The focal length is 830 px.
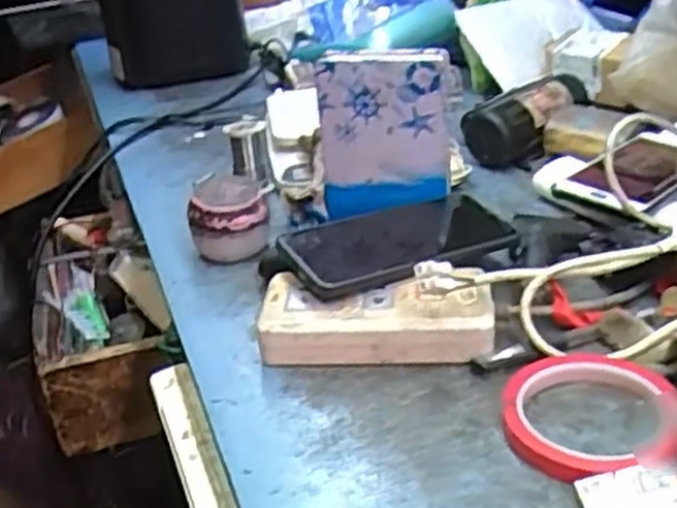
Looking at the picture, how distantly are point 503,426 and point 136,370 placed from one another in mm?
381

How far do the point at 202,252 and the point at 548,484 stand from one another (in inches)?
13.60

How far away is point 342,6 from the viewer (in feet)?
3.467

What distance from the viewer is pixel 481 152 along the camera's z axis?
76.4 cm

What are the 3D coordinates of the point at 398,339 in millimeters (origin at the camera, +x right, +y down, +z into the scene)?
(38, 53, 517)

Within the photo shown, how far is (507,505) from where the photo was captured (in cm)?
41.5

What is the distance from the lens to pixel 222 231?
0.646m

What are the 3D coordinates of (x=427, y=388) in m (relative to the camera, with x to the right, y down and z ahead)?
(0.054, 0.081, 0.501)

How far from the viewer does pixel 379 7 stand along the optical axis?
1.050 meters

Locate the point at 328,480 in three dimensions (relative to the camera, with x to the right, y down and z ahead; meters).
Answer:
(-0.005, 0.121, 0.444)

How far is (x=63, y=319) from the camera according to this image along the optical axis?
78.6cm

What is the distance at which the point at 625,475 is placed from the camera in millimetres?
409

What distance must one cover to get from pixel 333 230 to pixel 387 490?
25.7 cm

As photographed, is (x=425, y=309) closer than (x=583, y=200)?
Yes

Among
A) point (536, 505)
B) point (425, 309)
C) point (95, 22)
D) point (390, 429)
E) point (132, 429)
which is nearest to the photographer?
point (536, 505)

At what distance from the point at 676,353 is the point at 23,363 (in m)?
1.482

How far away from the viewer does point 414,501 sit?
1.388 feet

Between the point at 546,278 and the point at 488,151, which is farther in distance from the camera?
the point at 488,151

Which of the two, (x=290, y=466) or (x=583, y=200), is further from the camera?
(x=583, y=200)

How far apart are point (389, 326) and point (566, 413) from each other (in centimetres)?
11.8

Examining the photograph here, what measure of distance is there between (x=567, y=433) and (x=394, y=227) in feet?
0.812

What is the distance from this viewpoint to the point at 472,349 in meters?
0.512

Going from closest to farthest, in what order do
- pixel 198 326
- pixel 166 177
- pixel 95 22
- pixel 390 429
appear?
pixel 390 429 < pixel 198 326 < pixel 166 177 < pixel 95 22
